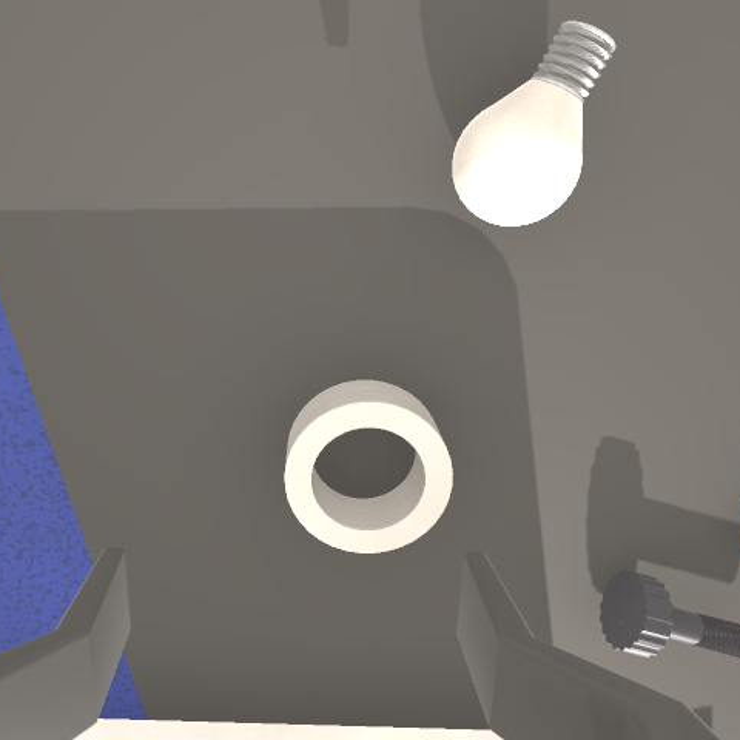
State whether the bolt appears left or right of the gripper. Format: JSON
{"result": "right"}

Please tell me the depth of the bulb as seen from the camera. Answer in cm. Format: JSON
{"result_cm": 14.7}

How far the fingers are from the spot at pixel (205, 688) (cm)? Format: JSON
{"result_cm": 10.8}

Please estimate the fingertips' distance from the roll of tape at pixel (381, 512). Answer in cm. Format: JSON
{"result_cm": 5.6}

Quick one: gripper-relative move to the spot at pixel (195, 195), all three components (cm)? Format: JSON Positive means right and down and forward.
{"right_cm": -2.8, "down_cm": -8.4, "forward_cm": 6.1}

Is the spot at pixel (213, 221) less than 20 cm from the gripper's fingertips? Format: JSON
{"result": true}

